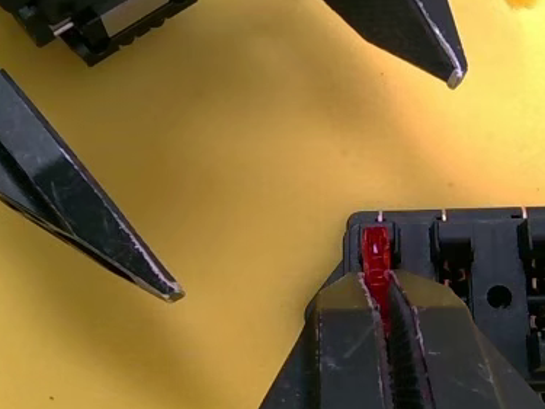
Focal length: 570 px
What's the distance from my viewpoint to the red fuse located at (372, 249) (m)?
0.117 m.
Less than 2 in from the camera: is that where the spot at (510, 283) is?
Nope.
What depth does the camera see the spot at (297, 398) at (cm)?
6.6 cm.
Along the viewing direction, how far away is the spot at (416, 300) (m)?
0.083 m.
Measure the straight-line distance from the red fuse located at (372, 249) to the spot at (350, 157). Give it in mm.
38 mm.
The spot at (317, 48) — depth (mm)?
161 mm.
